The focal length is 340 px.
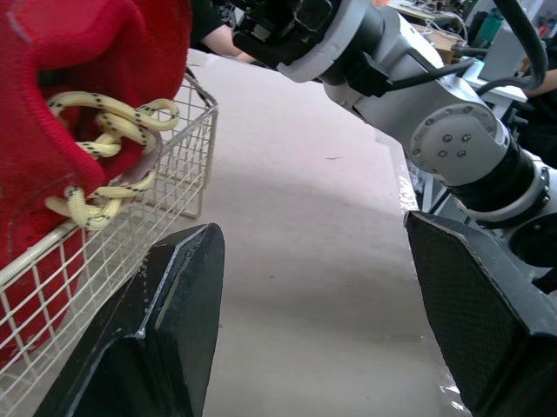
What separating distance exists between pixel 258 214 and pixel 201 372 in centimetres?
25.1

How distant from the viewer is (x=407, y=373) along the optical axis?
217 mm

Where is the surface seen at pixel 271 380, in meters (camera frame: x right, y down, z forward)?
(-0.006, 0.103, 0.198)

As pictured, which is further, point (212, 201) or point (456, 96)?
point (212, 201)

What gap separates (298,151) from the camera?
0.436m

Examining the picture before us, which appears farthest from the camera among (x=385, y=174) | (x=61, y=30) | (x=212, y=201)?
(x=385, y=174)

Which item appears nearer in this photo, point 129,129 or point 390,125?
point 129,129

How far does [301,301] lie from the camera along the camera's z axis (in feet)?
0.818

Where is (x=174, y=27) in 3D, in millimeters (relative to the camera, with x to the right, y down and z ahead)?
(-46, -76, 147)

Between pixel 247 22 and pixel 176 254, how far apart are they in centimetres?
14.7

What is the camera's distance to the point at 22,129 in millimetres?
111

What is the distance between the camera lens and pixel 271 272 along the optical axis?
267 millimetres

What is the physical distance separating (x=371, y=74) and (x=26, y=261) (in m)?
0.181

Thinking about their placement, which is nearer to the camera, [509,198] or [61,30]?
[61,30]

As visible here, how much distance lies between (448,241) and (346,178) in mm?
339

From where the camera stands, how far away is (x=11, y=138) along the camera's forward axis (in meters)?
0.112

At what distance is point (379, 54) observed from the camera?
196mm

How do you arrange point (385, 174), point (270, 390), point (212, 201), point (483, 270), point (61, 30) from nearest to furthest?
point (483, 270) < point (61, 30) < point (270, 390) < point (212, 201) < point (385, 174)

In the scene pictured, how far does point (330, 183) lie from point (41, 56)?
12.44 inches

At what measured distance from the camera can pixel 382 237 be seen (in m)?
0.331

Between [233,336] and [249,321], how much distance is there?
0.049ft

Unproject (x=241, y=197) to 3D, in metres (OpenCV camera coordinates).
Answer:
(-0.039, -0.007, 0.335)

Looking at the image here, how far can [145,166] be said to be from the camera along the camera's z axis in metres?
0.156
